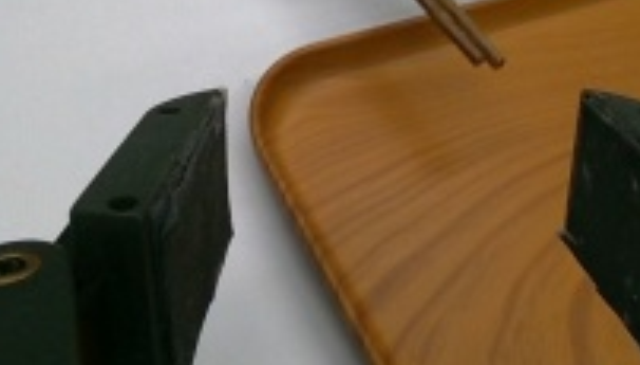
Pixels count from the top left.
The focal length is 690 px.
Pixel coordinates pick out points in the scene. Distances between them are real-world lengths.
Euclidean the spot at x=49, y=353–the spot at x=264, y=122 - 146 millimetres
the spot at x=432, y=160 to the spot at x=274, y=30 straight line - 75 millimetres
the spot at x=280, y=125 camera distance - 211 millimetres
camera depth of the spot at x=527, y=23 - 253 millimetres
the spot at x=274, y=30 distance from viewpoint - 239 millimetres
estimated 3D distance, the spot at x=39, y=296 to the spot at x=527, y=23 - 223 millimetres
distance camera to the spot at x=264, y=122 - 205 millimetres
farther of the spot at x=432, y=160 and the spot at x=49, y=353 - the spot at x=432, y=160
